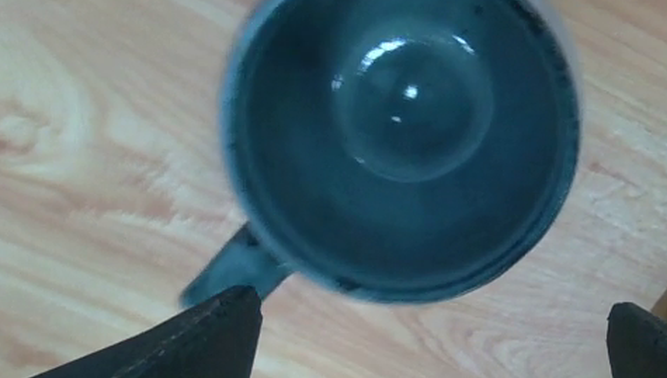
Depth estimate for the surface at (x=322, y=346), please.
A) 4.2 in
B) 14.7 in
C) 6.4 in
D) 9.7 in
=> D)
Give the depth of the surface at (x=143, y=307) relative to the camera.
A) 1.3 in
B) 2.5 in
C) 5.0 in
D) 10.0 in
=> D)
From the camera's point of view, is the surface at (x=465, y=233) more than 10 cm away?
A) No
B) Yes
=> B)
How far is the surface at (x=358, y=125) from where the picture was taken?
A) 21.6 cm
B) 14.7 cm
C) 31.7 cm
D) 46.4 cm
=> A)
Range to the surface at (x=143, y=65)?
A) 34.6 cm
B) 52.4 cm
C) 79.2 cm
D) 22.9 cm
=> D)
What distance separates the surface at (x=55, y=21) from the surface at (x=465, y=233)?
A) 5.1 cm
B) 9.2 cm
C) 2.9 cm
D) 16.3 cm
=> D)
